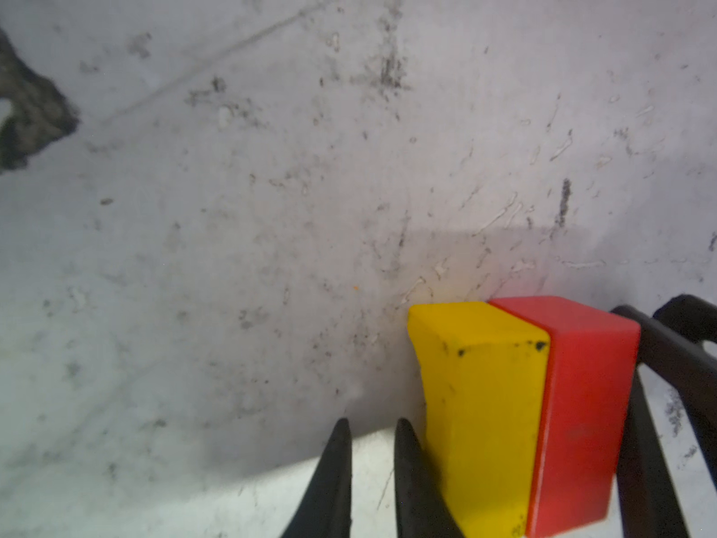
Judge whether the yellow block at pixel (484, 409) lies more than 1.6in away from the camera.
yes
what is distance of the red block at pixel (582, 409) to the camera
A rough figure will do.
8cm
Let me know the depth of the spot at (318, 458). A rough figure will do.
10cm
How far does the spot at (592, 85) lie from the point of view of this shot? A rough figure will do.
10cm
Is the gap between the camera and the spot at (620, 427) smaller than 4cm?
no
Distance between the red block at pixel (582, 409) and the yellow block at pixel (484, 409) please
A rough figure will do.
3cm
